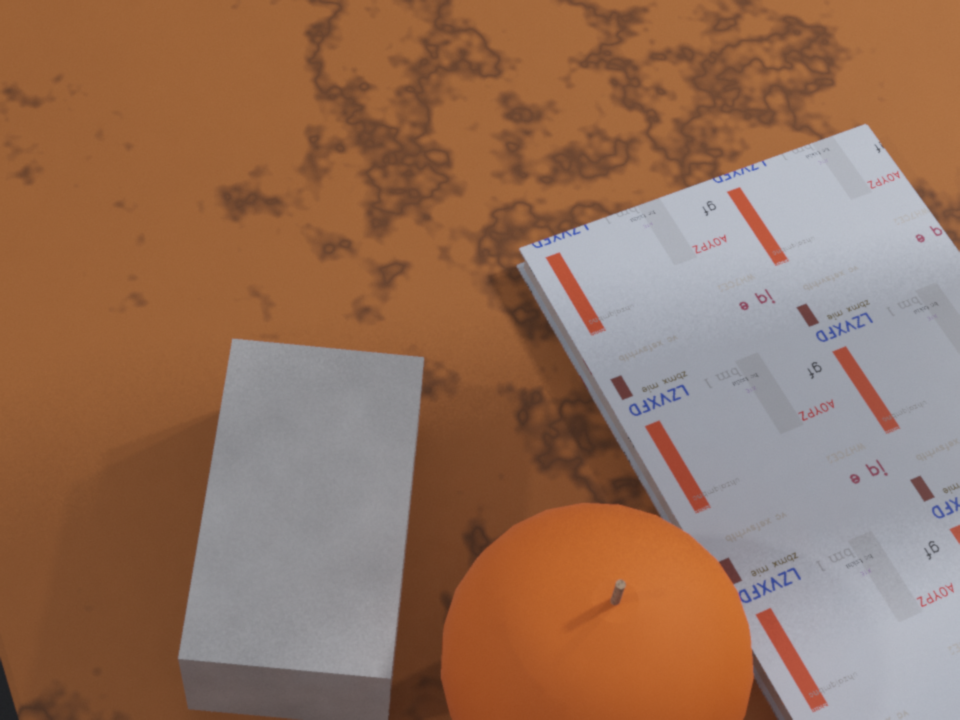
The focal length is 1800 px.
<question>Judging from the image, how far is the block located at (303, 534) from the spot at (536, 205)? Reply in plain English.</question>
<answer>The block located at (303, 534) and the spot at (536, 205) sit about 0.165m from each other.</answer>
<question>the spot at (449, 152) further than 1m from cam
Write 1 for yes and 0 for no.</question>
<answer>0</answer>
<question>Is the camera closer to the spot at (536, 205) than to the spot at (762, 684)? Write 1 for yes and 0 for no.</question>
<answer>0</answer>
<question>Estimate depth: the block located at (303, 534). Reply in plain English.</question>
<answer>The range from the camera to the block located at (303, 534) is 0.497m.</answer>
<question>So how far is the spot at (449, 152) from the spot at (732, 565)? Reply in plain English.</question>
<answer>From the spot at (449, 152) to the spot at (732, 565) it is 0.179m.</answer>
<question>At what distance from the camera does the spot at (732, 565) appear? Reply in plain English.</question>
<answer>The spot at (732, 565) appears at a camera distance of 0.532m.</answer>
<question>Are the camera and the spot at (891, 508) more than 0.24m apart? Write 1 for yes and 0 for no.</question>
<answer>1</answer>
